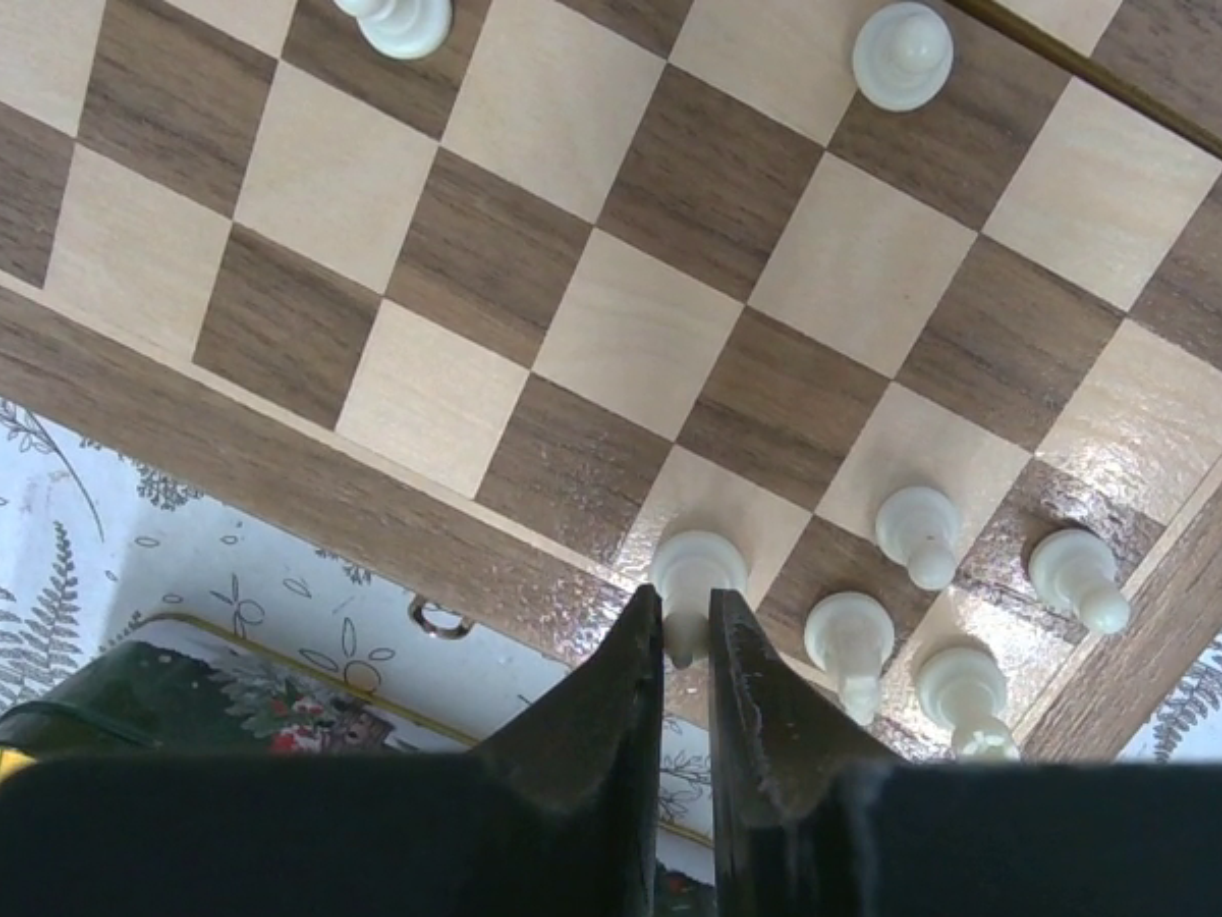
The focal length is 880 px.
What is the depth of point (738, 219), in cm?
15.6
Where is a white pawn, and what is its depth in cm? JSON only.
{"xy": [1072, 561], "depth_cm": 16.5}
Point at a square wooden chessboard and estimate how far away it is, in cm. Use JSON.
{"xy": [526, 300], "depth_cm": 16.4}
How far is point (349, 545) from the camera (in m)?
0.18
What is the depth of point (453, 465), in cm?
17.6
